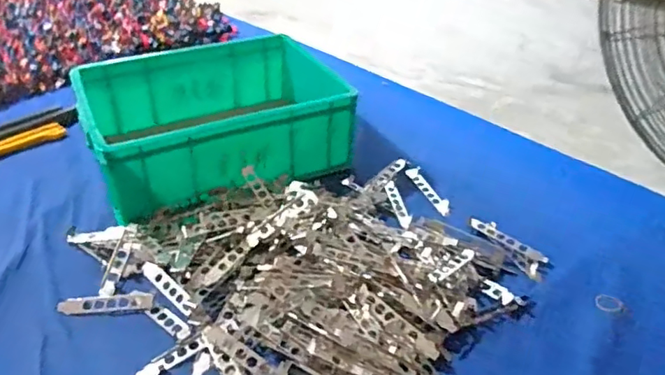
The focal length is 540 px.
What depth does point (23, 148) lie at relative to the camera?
3.308ft

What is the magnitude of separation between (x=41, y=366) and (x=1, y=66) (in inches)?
36.35

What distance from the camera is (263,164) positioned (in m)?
0.875

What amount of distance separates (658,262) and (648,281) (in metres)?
0.064

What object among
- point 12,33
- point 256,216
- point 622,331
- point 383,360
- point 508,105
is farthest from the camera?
point 508,105

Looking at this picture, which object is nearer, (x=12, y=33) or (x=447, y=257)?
(x=447, y=257)

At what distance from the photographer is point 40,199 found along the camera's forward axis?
2.856 ft

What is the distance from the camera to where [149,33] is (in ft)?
4.709

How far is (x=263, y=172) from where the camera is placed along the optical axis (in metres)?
0.883

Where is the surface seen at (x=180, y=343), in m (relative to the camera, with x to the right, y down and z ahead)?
(-0.177, 0.181, 0.630)

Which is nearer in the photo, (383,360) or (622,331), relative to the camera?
(383,360)

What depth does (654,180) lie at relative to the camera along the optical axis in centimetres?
196.1

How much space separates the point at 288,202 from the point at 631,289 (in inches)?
18.73

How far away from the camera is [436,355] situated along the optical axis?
61.5cm

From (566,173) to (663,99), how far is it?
0.889ft

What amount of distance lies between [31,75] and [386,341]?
41.84 inches

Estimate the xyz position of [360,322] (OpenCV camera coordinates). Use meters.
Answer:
(0.032, 0.158, 0.637)

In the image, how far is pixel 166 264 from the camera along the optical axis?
716mm

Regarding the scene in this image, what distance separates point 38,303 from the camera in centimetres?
68.8

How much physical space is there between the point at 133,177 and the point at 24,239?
19.5cm

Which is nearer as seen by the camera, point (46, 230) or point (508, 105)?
point (46, 230)

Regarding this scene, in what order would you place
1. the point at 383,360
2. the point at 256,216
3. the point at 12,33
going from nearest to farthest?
the point at 383,360, the point at 256,216, the point at 12,33

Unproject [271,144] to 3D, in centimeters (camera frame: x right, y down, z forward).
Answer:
(-9.7, -6.9, 86.0)
